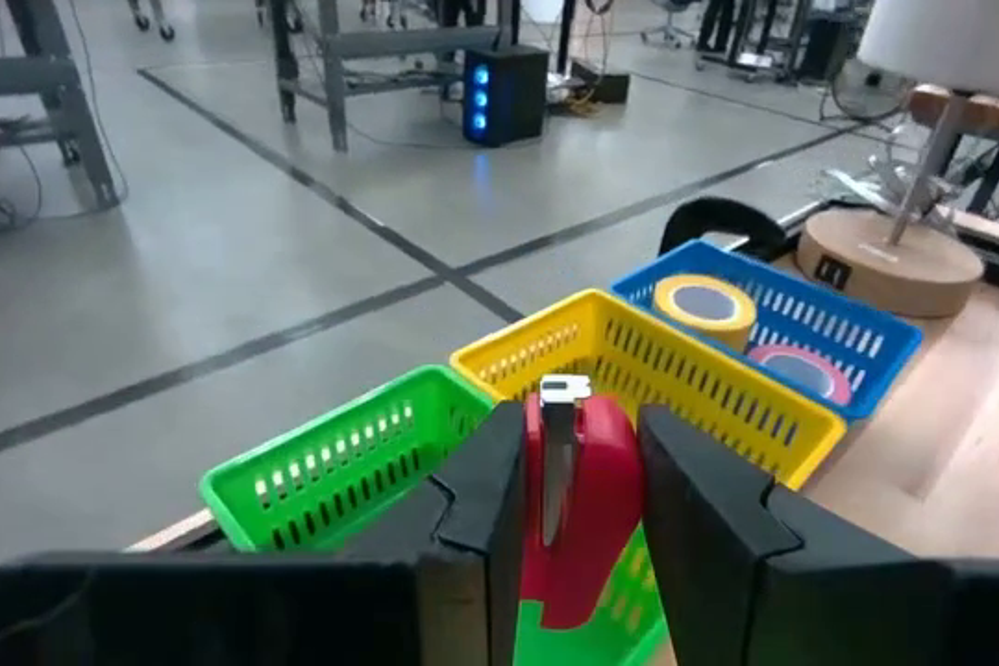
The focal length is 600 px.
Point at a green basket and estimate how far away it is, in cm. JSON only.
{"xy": [296, 493], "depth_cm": 24.5}
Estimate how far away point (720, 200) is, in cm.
52.7
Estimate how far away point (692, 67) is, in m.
5.58
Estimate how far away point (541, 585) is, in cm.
10.8
